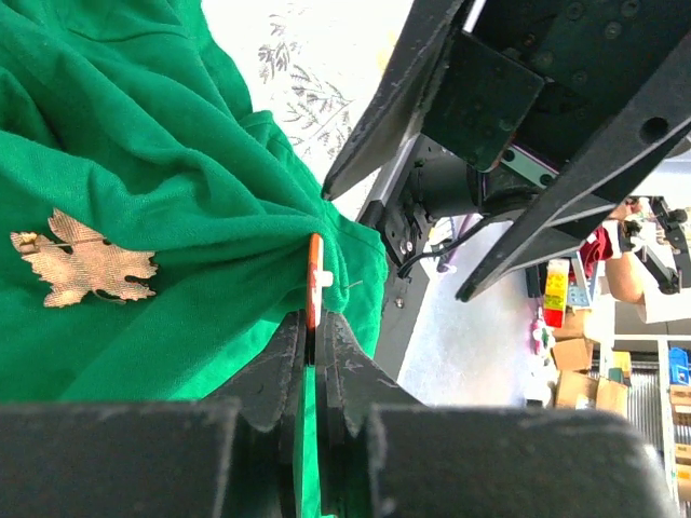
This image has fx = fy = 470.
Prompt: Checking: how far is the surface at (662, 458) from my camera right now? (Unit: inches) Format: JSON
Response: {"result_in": 131.2}

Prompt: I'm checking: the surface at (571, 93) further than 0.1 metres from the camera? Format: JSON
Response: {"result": true}

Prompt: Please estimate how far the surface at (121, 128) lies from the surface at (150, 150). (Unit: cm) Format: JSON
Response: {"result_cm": 1.6}

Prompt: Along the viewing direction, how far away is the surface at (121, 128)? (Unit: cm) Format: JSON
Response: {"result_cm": 16.3}

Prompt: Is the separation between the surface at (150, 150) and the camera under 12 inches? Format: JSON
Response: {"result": true}

